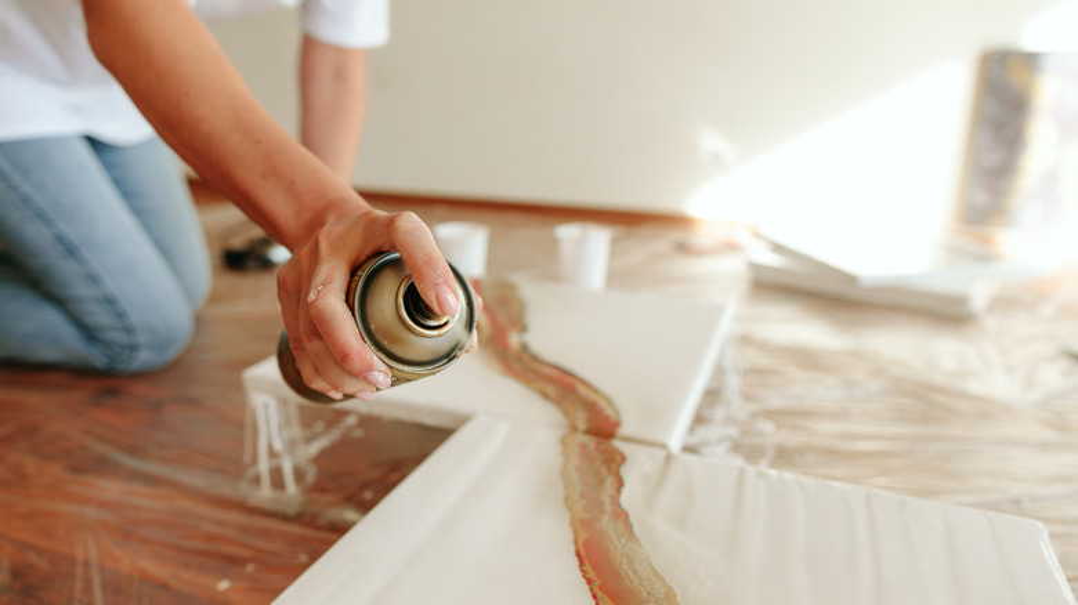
For my lab report, what is the width of the white paper cup seen at column 583, row 253? Report lengths in meters.
Answer: 0.076 meters
For my lab report, what is the width of the spray paint can seen at column 395, row 325? Report lengths in meters.
Answer: 0.075 meters
From where the camera stands, is the spray paint can seen at column 395, row 325 or the dark object on floor closer?
Answer: the spray paint can
Say how far the dark object on floor seen at column 254, row 253 is from the white paper cup seen at column 583, row 253. Report lengths in meters.
Answer: 0.534 meters
